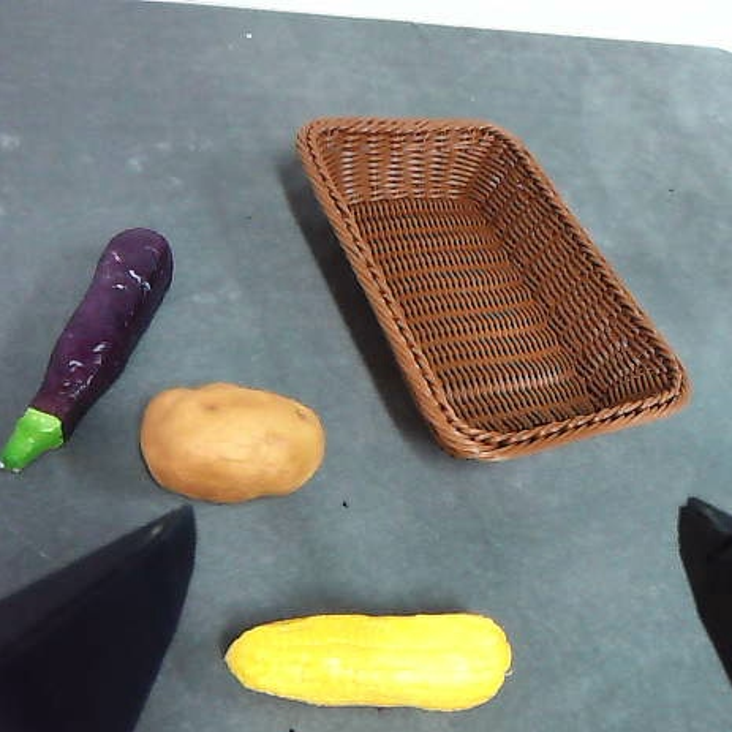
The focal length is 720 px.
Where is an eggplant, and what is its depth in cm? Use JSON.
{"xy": [94, 343], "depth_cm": 38.4}
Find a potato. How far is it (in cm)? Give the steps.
Position in the image: (233, 445)
Edge pixels: (139, 443), (324, 443)
Span in pixels = 324 - 139 = 185 px
Physical span ~ 9.2 cm
Depth = focal length * physical span / span in pixels = 720 * 9.2 / 185 = 35.8 cm
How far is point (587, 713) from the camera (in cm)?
38.6
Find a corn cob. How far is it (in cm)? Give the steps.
Position in the image: (369, 663)
Edge pixels: (225, 661), (513, 661)
Span in pixels = 513 - 225 = 288 px
Physical span ~ 13.6 cm
Depth = focal length * physical span / span in pixels = 720 * 13.6 / 288 = 34.0 cm
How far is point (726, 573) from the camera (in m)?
0.114
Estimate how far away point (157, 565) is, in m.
0.113
